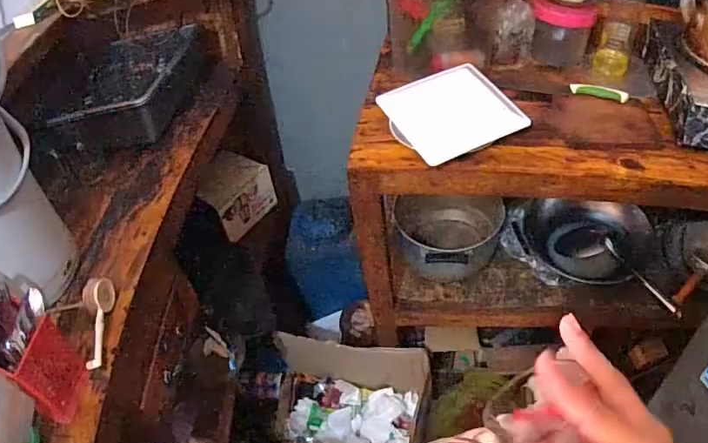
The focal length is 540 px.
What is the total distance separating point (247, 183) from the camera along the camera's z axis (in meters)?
1.398

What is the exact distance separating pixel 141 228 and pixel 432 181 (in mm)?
518

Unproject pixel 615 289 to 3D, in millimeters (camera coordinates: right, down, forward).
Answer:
(608, 151, 1137)

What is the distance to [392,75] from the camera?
110.4 centimetres

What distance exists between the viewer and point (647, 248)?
1171 mm

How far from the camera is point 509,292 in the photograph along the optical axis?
1.225m

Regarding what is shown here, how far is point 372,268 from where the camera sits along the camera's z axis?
1115mm

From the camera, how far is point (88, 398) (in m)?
0.708

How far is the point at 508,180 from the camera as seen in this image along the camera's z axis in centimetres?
88.5

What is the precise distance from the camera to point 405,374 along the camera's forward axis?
4.888 ft

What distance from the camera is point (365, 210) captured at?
0.994 meters

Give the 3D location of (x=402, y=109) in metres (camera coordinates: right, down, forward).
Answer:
(0.074, -0.192, 0.913)

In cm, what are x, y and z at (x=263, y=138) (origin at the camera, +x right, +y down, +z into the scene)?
(-24.9, -22.2, 140.5)
